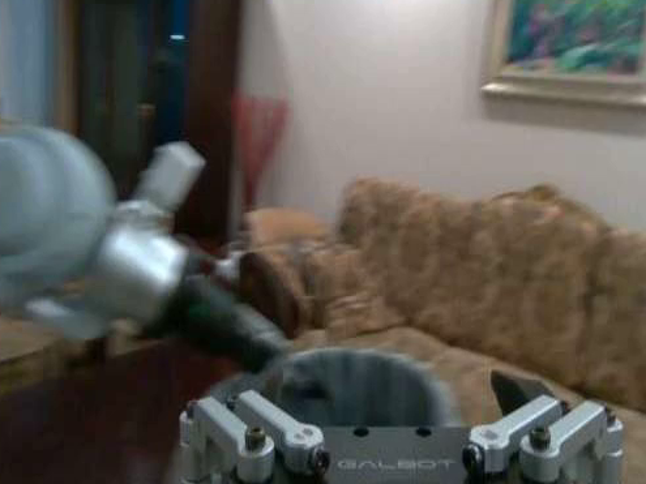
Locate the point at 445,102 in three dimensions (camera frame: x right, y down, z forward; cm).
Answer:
(68.4, -58.4, 230.6)

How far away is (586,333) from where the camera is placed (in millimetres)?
1645

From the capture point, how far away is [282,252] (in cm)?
196.7

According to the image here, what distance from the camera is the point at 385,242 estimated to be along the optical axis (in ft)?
7.170

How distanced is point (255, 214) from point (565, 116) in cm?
172.8

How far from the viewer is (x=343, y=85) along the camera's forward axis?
2.684m

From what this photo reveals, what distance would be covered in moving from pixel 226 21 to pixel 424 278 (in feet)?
6.560

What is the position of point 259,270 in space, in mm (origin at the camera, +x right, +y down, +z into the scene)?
(-276, 94, 1897)

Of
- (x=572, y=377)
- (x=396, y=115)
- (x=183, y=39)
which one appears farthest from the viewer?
(x=183, y=39)

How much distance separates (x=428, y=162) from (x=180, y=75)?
68.25 inches

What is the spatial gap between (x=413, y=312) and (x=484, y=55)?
1.084m

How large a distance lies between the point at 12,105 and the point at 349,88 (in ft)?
9.195

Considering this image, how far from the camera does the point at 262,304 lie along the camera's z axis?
73.41 inches

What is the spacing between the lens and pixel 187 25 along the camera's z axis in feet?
9.436

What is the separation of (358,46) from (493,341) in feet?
5.122

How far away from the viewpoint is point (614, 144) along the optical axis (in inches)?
72.57

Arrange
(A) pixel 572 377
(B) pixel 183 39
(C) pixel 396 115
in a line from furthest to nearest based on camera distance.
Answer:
1. (B) pixel 183 39
2. (C) pixel 396 115
3. (A) pixel 572 377

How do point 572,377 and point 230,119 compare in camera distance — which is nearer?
point 572,377

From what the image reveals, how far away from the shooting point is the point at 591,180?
1.904 m

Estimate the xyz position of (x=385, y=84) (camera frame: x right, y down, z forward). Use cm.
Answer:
(37.9, -71.1, 251.6)

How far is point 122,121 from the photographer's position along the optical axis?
10.976ft

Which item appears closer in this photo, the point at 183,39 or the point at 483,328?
the point at 483,328

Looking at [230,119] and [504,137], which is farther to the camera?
[230,119]
